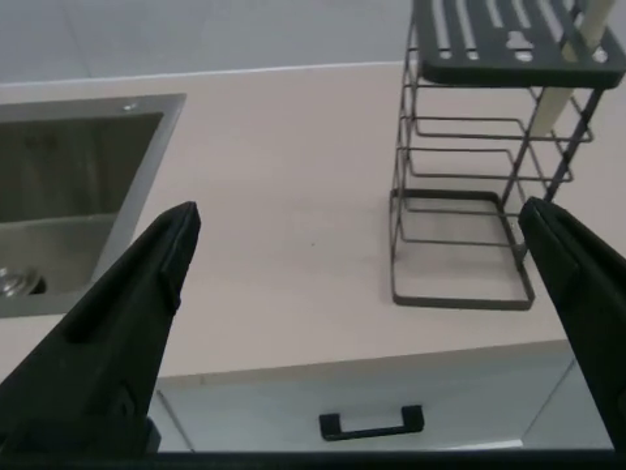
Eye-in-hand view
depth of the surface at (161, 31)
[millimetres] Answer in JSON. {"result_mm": 670}
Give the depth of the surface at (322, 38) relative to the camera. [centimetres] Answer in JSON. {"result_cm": 69.6}
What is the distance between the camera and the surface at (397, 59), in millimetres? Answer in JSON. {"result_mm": 728}
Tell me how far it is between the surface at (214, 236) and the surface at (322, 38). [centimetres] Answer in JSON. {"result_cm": 44.3}
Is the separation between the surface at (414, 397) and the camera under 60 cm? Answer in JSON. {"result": true}
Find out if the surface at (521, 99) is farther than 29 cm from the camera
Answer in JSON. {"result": true}
